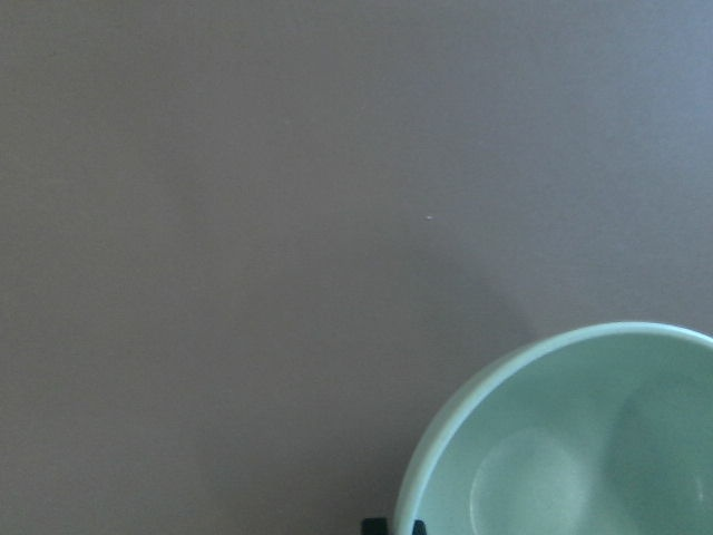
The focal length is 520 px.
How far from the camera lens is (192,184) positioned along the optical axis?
7.59 inches

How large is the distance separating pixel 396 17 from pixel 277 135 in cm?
6.7

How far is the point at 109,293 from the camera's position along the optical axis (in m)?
0.188

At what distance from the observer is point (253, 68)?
19.6cm

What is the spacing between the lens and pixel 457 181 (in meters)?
0.210

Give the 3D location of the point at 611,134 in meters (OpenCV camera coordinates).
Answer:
(0.108, -0.058, 0.220)

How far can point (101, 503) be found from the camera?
18.8 centimetres

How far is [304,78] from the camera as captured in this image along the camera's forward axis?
199mm

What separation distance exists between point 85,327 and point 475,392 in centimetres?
14.4

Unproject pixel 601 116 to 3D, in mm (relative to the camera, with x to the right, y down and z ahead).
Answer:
(104, -65, 220)

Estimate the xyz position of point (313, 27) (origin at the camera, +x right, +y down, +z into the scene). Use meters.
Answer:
(-0.017, -0.094, 0.200)

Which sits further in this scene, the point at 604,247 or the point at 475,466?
the point at 604,247

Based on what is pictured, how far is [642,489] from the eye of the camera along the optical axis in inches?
7.67

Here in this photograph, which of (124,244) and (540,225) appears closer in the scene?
(124,244)

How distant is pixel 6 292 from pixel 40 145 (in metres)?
0.054

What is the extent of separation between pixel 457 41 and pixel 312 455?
0.570 feet

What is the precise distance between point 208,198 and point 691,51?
217 mm

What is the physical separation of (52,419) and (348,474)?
110 mm

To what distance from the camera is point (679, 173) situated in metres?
0.226

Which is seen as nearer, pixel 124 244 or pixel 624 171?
pixel 124 244

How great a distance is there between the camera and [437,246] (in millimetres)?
208
